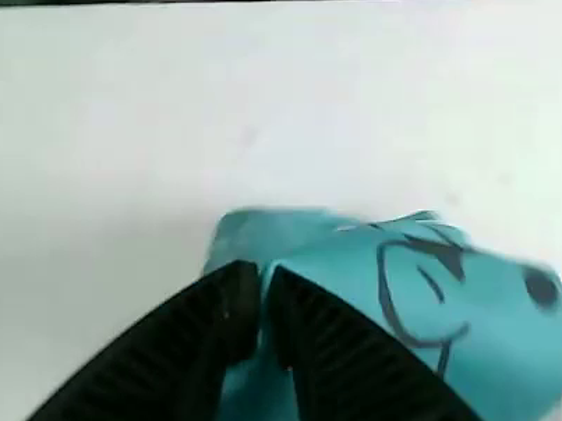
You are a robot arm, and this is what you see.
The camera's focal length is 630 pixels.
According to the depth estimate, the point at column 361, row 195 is 407 millimeters from the camera.
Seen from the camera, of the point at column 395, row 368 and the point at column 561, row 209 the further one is the point at column 561, row 209.
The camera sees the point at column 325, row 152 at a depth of 421 millimeters.
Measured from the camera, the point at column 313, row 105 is 436 millimeters away.
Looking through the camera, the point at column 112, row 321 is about 378 millimeters away.
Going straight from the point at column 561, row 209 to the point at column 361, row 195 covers 127 millimeters.
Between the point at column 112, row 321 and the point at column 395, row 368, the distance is 304 millimeters.
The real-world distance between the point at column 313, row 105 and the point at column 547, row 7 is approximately 197 millimeters.
